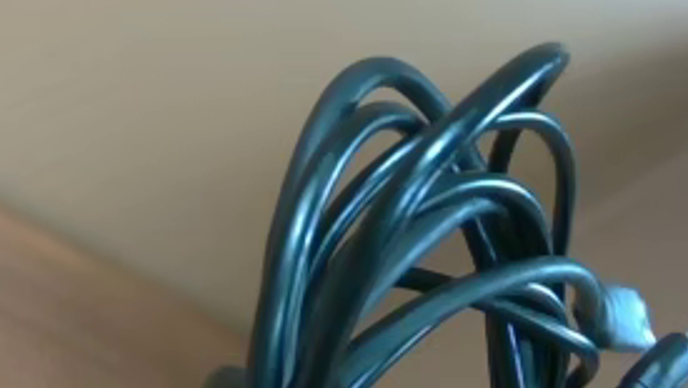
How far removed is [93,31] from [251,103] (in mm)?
157

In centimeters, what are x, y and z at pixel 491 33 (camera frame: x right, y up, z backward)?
(13.1, 14.4, -72.9)

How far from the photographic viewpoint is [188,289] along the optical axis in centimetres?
86.4

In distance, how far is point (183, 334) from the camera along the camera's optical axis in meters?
0.826

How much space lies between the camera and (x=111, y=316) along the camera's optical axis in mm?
738

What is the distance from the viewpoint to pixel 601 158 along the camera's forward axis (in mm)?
919

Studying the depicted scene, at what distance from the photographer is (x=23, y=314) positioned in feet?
2.095

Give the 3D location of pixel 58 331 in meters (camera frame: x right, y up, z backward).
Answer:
(-0.236, -0.113, -0.663)

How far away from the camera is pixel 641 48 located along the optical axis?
80.6 cm

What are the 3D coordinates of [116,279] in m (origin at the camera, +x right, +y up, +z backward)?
(-0.220, -0.081, -0.774)

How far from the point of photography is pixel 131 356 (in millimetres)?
728

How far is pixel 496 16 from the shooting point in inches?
28.17

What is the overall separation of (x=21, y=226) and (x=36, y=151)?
0.072 metres

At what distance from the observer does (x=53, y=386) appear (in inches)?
24.57

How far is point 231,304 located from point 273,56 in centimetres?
34.3

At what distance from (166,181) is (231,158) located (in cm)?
6.3

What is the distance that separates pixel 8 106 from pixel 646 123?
0.653 metres
